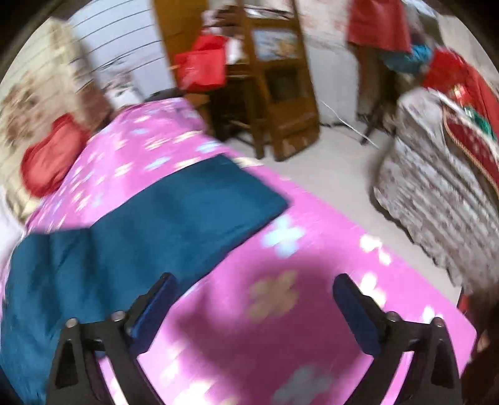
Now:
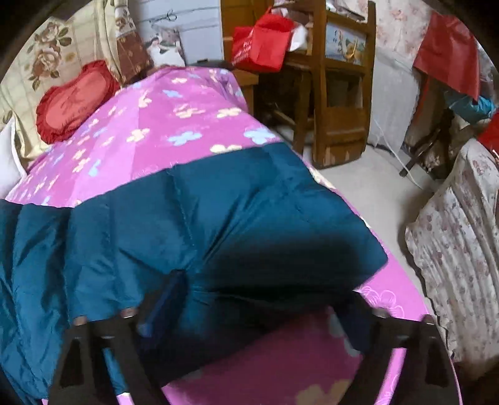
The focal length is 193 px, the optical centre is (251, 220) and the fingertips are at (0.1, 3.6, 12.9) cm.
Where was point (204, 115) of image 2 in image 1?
[170, 142]
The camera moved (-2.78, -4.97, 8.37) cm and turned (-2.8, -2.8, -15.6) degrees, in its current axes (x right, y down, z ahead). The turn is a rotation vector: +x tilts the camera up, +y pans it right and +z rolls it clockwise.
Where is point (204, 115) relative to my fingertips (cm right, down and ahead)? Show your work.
Match in image 1: (170, 142)
Lens distortion: too large to triangulate
Depth ≈ 27.4 cm
Right of the camera ≈ -7.6 cm
Down from the camera ≈ -17.2 cm
Offset = (right, down, depth) - fingertips = (-7.6, -17.2, 27.4) - (0.1, 3.6, 12.9) = (-7.7, -20.8, 14.5) cm
Between the fingers? no
